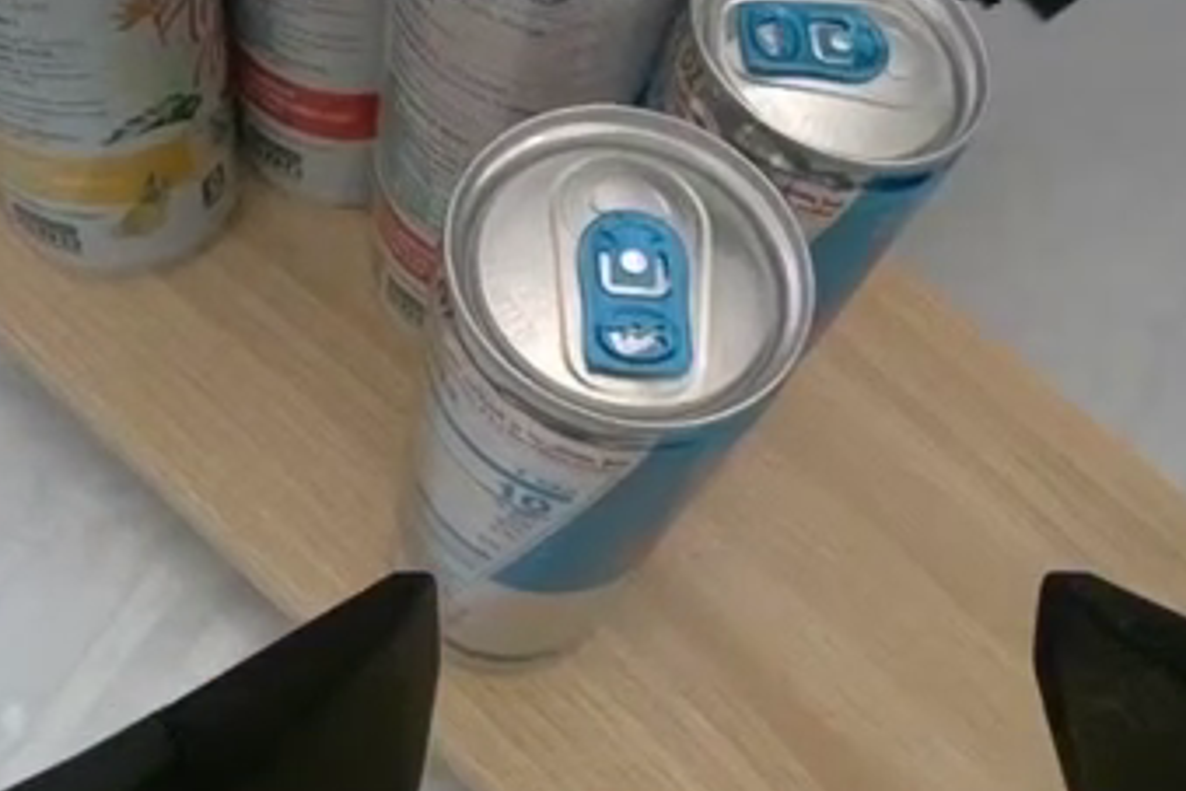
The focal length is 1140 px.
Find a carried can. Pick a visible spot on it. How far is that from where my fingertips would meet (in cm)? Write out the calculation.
Where the fingertips would meet: pixel (731, 620), depth ≈ 11.0 cm
Carried can: pixel (830, 61), depth ≈ 17.9 cm
Ahead = object depth - fingertip depth = 17.9 - 11.0 = 6.9 cm
Right of the fingertips ≈ 2.2 cm
Down from the fingertips ≈ -7.6 cm
Distance = sqrt(ahead^2 + right^2 + down^2) = sqrt(6.9^2 + 2.2^2 + (-7.6)^2) = 10.5 cm
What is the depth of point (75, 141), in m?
0.231
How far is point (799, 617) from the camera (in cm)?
28.4
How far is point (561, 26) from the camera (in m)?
0.182
